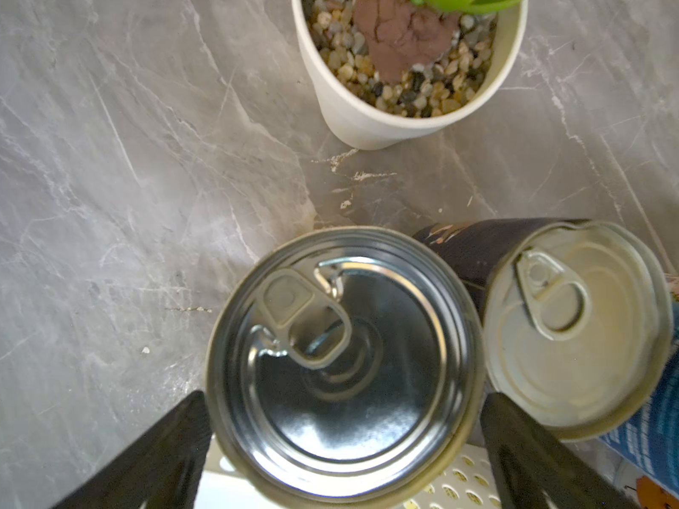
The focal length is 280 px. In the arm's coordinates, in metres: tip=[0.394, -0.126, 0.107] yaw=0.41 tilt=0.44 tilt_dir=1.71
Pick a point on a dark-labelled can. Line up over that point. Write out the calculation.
Dark-labelled can: at (344, 384)
Where the gripper would land: (342, 407)
Gap right in the picture: about 0.000 m
Gap up in the picture: about 0.009 m
Picture right, in the arm's axes = (cos(yaw), sin(yaw)) = (cos(0.41), sin(0.41)) = (0.917, 0.399)
Picture up, in the arm's axes = (-sin(yaw), cos(yaw)) = (-0.399, 0.917)
Move = gap right * picture right + gap up * picture up = 0.000 * (0.917, 0.399) + 0.009 * (-0.399, 0.917) = (-0.004, 0.008) m
New position = tip + move = (0.394, -0.126) + (-0.004, 0.008) = (0.390, -0.118) m
Length of the move = sqrt((-0.004)^2 + 0.008^2) = 0.009 m
Already lined up (within 0.02 m)? 0.009 < 0.02, so yes
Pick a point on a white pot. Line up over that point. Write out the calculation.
White pot: at (367, 128)
Where the gripper would land: (342, 407)
Gap right in the picture: about 0.015 m
Gap up in the picture: about 0.096 m
Picture right, in the arm's axes = (cos(yaw), sin(yaw)) = (cos(0.41), sin(0.41)) = (0.917, 0.399)
Picture up, in the arm's axes = (-sin(yaw), cos(yaw)) = (-0.399, 0.917)
Move = gap right * picture right + gap up * picture up = 0.015 * (0.917, 0.399) + 0.096 * (-0.399, 0.917) = (-0.025, 0.094) m
New position = tip + move = (0.394, -0.126) + (-0.025, 0.094) = (0.369, -0.032) m
Length of the move = sqrt((-0.025)^2 + 0.094^2) = 0.097 m
Already lined up (within 0.02 m)? 0.097 >= 0.02, so no
